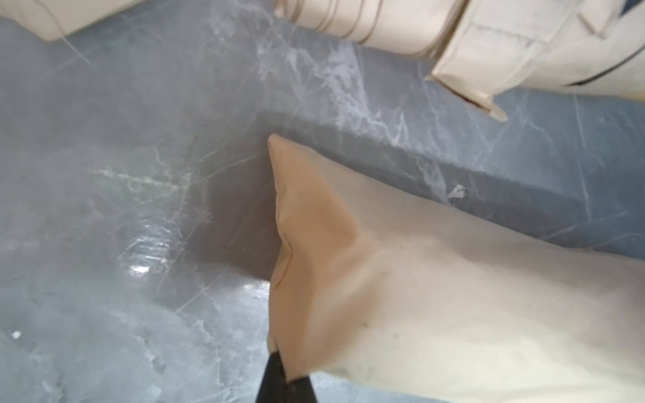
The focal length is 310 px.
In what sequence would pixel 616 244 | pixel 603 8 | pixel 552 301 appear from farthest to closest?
pixel 616 244 > pixel 552 301 > pixel 603 8

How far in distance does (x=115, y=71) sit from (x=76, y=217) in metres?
0.050

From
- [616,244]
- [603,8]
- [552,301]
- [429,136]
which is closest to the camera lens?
[603,8]

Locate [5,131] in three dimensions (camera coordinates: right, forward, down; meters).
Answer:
(-0.104, 0.091, -0.021)

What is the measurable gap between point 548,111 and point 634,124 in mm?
45

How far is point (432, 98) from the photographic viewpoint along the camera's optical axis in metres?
0.127

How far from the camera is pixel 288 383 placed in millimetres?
81

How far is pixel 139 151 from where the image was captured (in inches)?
4.07

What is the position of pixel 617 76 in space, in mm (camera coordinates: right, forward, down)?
(92, 109, -37)

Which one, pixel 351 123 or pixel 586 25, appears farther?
pixel 351 123

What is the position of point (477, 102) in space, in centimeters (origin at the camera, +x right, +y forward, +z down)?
(4.7, 10.2, -2.9)

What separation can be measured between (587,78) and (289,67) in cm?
9.5

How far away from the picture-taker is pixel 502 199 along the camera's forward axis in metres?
0.147

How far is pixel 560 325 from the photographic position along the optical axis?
0.107m

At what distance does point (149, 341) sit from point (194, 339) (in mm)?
18

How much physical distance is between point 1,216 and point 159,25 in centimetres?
8.2

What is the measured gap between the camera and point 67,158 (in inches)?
3.86

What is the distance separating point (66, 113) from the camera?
95 millimetres

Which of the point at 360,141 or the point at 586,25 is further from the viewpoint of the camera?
the point at 360,141

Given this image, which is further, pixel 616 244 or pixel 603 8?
pixel 616 244

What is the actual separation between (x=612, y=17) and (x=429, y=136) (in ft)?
0.185

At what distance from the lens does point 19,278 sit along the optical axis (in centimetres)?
10.3

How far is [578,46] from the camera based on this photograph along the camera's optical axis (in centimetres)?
9.5
